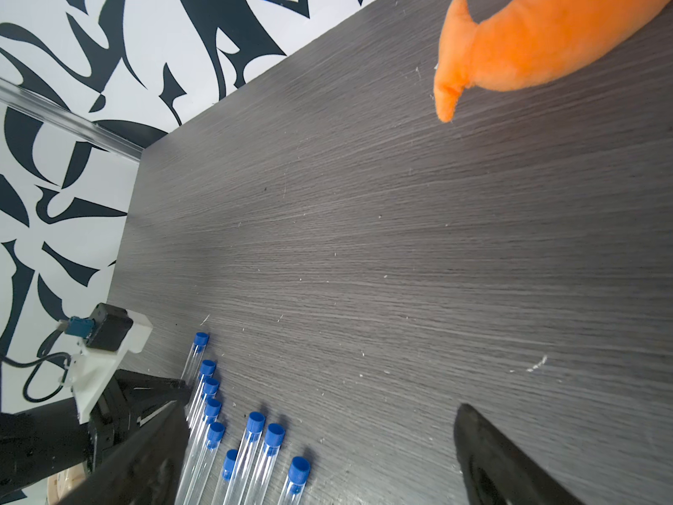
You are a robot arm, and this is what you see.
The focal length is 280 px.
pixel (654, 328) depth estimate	13.3 cm
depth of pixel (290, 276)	29.0 cm
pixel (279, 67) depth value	41.1 cm
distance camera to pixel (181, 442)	7.6 cm
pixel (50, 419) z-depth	25.0 cm
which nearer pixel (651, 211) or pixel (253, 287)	pixel (651, 211)
